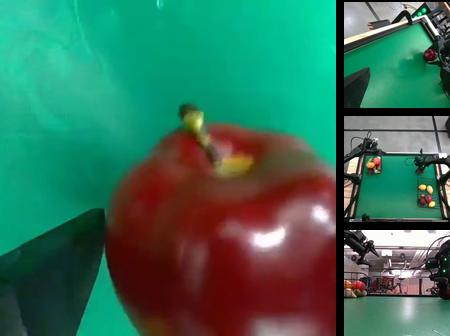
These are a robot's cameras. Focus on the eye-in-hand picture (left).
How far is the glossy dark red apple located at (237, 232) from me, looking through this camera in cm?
7 cm.

